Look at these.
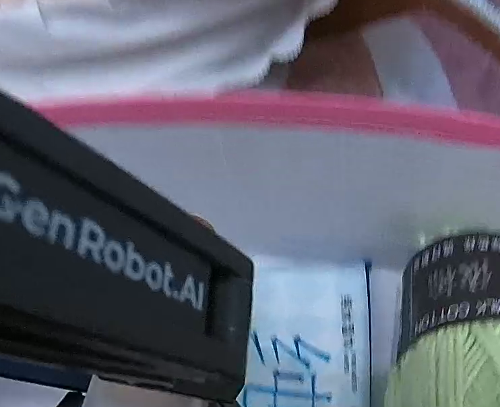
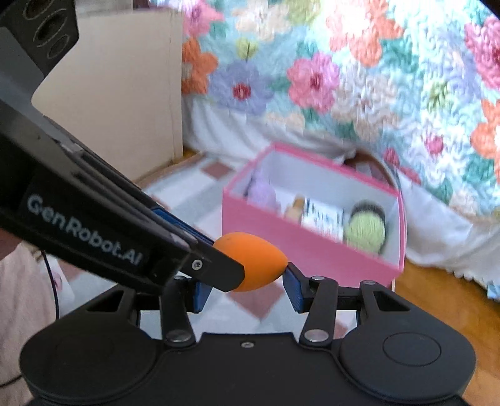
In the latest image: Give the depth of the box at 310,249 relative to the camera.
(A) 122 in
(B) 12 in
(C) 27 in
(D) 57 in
B
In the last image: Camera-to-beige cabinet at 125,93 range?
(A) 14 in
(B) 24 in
A
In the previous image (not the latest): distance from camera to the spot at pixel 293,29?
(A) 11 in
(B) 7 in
A
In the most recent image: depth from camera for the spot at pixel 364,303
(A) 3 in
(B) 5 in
A
